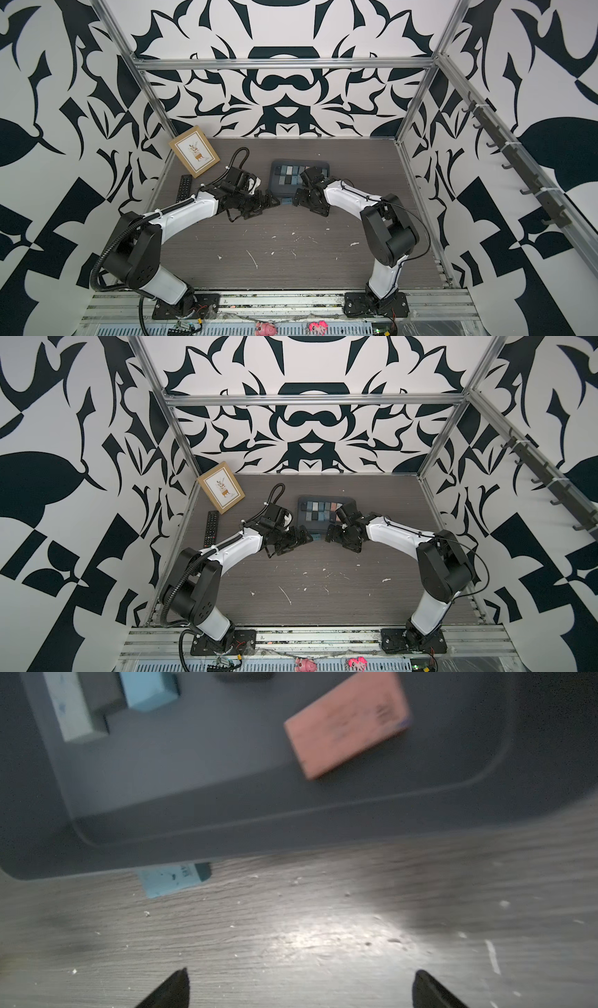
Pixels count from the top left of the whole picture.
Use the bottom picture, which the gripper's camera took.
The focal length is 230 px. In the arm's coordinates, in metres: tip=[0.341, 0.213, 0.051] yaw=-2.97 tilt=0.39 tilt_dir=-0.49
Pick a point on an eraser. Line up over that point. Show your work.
Eraser: pixel (173, 878)
Spot straight below the gripper: (328, 931)
Error right in the image ≈ -0.089 m
Error up in the image ≈ 0.023 m
Image right, in the arm's axes = (cos(yaw), sin(yaw)) = (cos(-2.97), sin(-2.97)) = (-0.985, -0.171)
Image up, in the arm's axes = (-sin(yaw), cos(yaw)) = (0.171, -0.985)
Move = error right × image right + error up × image up = -0.089 × (-0.985, -0.171) + 0.023 × (0.171, -0.985) = (0.092, -0.007) m
Target = tip + move = (0.341, 0.213) + (0.092, -0.007) = (0.433, 0.206) m
Length of the move = √(0.092² + (-0.007)²) = 0.092 m
Lined up before moving (within 0.02 m)? 0.092 ≥ 0.02, so no
